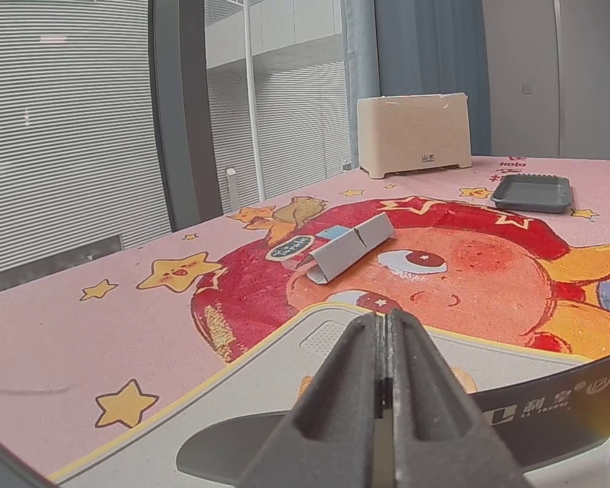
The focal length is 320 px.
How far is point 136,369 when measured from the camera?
0.202 m

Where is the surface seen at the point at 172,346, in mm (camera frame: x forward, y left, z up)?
(224, 91, -72)

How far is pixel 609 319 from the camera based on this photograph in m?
0.156

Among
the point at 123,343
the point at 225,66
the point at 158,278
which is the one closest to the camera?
the point at 123,343

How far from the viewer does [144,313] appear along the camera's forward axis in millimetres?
262

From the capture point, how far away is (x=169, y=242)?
0.404 metres

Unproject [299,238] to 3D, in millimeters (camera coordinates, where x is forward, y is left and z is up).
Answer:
(377, 6, 6)

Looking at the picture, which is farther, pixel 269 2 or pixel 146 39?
pixel 269 2

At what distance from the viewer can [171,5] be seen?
58.6 cm

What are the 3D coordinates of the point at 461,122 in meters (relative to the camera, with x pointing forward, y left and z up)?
(0.576, -0.319, 0.242)

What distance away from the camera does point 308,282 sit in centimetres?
28.6

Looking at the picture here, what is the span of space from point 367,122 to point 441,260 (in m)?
0.405

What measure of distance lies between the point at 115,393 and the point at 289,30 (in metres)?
1.089

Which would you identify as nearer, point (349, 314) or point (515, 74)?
point (349, 314)

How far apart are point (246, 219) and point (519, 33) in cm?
282.7

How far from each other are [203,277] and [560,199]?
428 millimetres

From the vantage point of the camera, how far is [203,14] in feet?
1.990

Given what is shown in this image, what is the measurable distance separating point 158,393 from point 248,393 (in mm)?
54

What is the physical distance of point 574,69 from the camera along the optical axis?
1727mm

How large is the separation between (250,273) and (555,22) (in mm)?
2959

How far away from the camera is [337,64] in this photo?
112.1cm

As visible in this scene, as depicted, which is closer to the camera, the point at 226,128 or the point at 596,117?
the point at 226,128

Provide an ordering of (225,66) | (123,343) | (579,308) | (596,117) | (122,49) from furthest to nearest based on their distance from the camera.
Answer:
1. (596,117)
2. (225,66)
3. (122,49)
4. (123,343)
5. (579,308)
